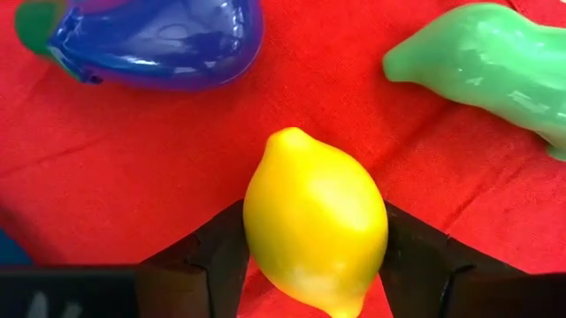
Prompt: Estimate the camera's range to the red cloth at pixel (133, 168). (Unit: mm)
Response: 105mm

Prompt: Estimate how far from the lens the yellow lemon at pixel (315, 224) is. (Unit: mm)
Response: 76mm

Prompt: Tell me the distance between the camera and the purple eggplant at pixel (156, 40). (Unit: mm)
Response: 77mm

Prompt: i need the depth for the point at (220, 254)
(Unit: mm)
Response: 67mm

